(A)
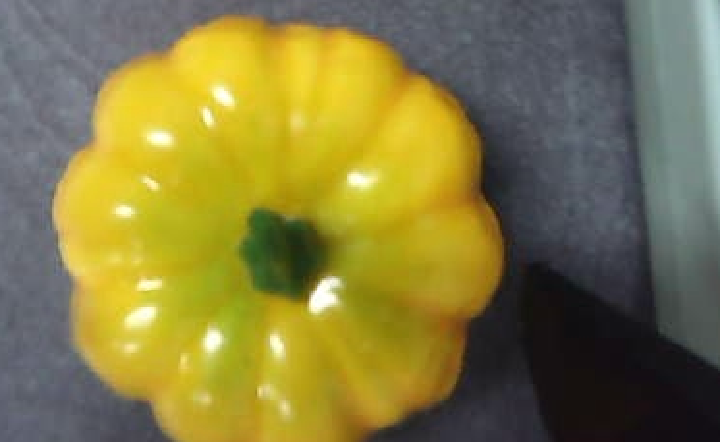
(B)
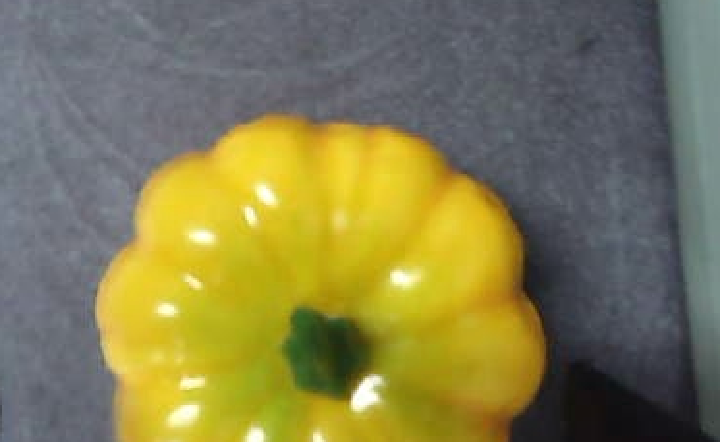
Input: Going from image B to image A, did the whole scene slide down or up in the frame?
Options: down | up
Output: up
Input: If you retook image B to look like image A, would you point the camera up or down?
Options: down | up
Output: down
